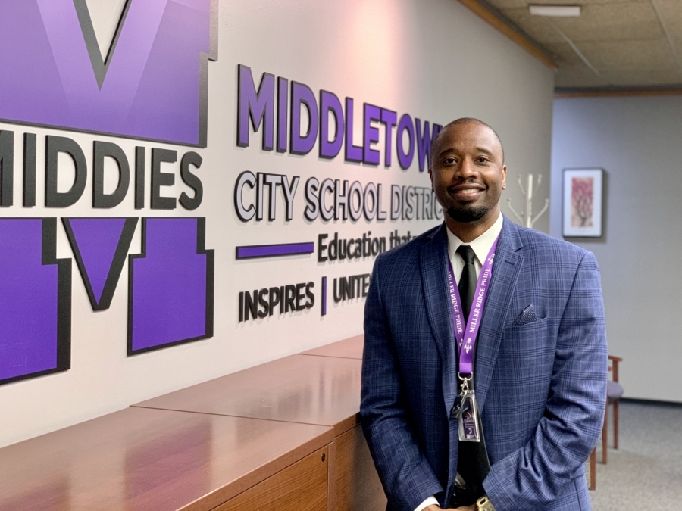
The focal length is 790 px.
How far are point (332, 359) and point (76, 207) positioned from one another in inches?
52.4

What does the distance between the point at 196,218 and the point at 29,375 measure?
0.77 meters

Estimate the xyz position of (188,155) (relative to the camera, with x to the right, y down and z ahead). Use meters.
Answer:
(-0.48, -0.31, 2.45)

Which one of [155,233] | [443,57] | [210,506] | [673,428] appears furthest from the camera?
[673,428]

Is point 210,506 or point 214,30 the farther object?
point 214,30

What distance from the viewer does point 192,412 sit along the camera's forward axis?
2197mm

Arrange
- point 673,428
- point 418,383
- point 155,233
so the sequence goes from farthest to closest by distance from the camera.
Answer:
1. point 673,428
2. point 155,233
3. point 418,383

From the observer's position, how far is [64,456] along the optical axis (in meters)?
1.79

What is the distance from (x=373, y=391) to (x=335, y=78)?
1.71 metres

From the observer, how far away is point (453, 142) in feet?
6.44

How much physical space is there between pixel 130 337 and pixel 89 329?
16 centimetres

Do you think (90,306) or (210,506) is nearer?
(210,506)

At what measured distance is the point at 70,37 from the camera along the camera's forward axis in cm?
198

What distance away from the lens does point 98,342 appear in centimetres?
212

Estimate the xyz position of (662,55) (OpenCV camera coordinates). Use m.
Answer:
(2.74, -1.71, 6.70)

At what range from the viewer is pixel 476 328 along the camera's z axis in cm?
190

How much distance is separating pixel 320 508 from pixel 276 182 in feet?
4.23

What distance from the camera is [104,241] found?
2115 mm

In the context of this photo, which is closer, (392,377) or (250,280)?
(392,377)

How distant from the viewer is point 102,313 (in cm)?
213

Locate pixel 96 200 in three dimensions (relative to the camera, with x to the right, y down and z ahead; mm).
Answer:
(-649, -147, 2086)

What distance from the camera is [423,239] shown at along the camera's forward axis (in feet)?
6.97

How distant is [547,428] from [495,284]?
36 centimetres
